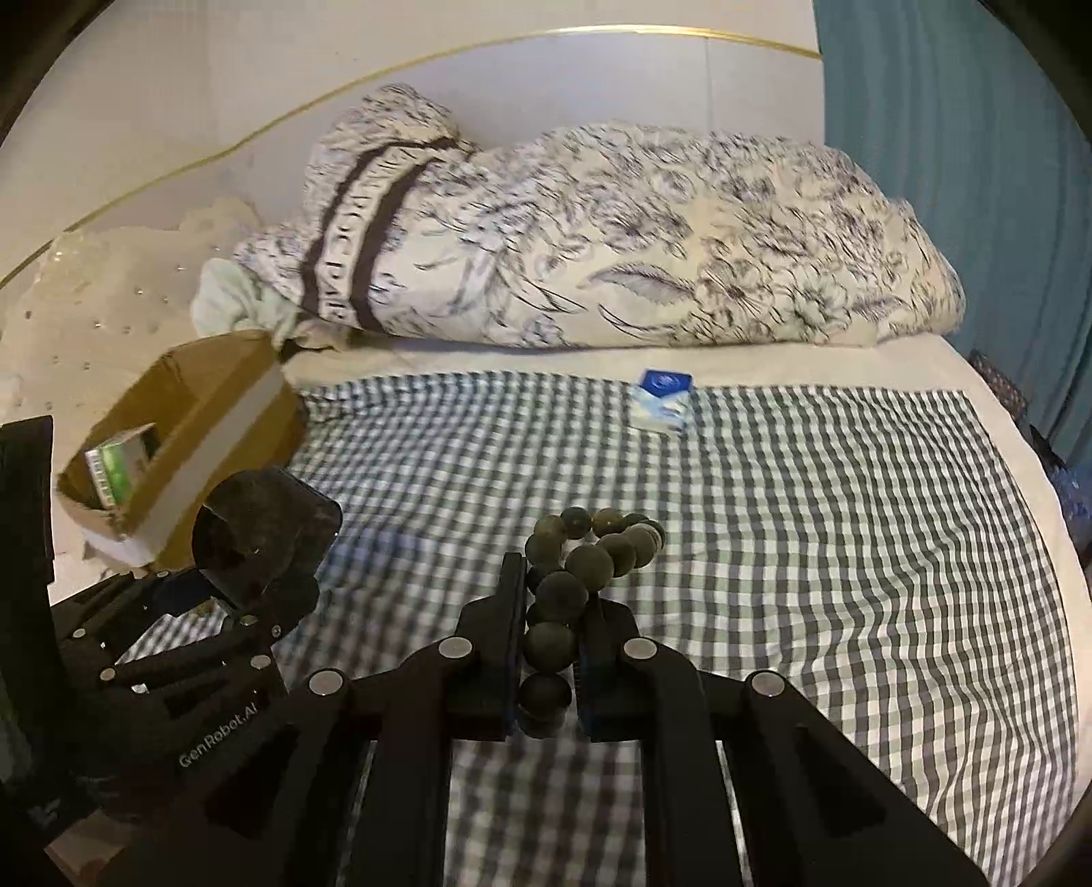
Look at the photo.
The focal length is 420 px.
### Any idea how wide the glossy blue tissue pack is? Tell me briefly.
The glossy blue tissue pack measures 60 millimeters across.

### Estimate the real-world distance between the glossy blue tissue pack near (657, 398) and the box near (218, 398). Use a full sentence.
A straight line from the glossy blue tissue pack near (657, 398) to the box near (218, 398) would be 427 millimeters long.

### What depth would a depth sensor at the camera report for the box near (218, 398)? Tell me briefly.
The scene depth at the box near (218, 398) is 304 millimeters.

